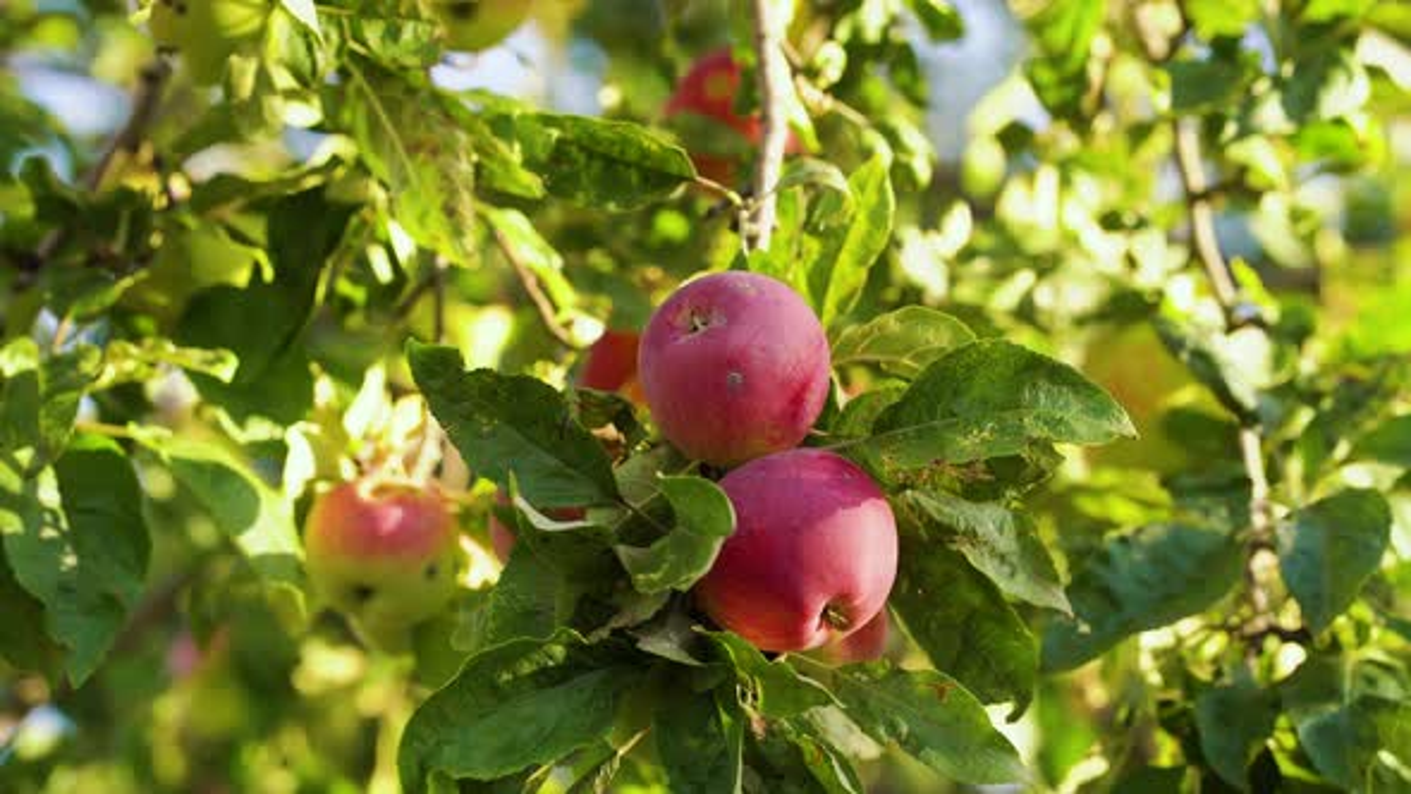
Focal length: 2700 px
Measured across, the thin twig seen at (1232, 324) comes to one centimetre.
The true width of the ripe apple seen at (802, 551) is seven centimetres.
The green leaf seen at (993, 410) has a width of four centimetres.
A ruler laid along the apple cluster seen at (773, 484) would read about fourteen centimetres.
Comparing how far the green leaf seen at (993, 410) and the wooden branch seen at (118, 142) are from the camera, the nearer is the green leaf.
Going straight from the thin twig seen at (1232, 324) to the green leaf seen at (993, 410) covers forty-nine centimetres.
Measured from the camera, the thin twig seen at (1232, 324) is one hundred thirty-nine centimetres away.
